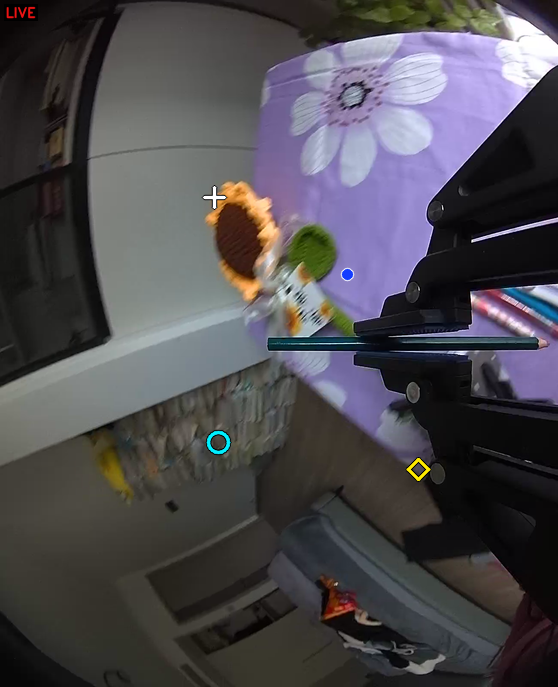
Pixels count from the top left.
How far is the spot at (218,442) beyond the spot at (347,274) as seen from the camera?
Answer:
997 millimetres
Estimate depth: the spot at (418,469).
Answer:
335 millimetres
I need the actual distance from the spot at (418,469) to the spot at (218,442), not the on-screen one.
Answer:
1221 millimetres
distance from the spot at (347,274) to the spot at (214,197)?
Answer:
291 millimetres
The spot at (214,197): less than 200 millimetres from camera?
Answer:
Nope
